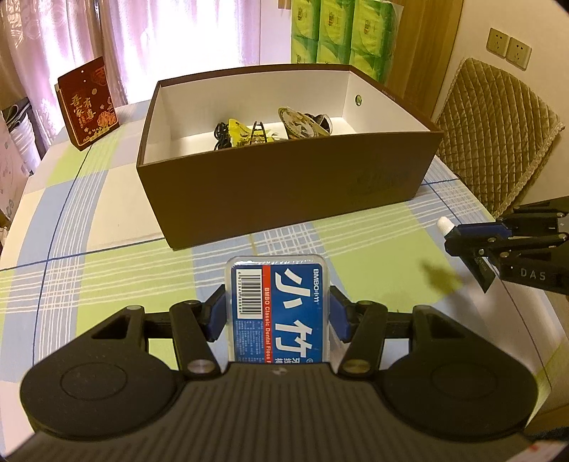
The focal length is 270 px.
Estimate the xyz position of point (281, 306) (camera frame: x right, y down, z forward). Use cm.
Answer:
(0.1, 4.0, 12.9)

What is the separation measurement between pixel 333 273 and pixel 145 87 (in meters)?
1.445

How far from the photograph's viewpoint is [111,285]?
24.7 centimetres

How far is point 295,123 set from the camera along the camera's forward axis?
0.323 m

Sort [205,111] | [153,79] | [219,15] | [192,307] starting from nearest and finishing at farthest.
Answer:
1. [192,307]
2. [205,111]
3. [219,15]
4. [153,79]

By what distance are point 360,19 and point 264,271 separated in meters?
0.563

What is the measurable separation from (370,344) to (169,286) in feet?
0.767

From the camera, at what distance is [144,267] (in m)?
0.267

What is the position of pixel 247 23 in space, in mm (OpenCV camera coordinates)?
(-169, -1059, 1083)

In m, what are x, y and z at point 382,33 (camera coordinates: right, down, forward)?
(0.210, -0.396, 0.408)

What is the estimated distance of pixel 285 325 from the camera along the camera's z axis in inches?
4.97

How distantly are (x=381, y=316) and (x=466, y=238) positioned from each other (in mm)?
154

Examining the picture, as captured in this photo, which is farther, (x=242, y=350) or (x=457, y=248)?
(x=457, y=248)

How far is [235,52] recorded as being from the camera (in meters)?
1.199

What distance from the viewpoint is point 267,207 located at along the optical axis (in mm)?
277

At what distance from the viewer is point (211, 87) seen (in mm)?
378

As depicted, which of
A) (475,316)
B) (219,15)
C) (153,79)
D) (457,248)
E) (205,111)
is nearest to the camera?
(457,248)

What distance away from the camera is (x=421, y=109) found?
2.784ft

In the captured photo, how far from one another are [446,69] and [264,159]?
96.7 cm

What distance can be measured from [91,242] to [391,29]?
2.128 feet

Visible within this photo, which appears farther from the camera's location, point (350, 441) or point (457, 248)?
point (457, 248)

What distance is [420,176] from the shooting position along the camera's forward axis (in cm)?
31.8

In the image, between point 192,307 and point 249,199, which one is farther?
point 249,199
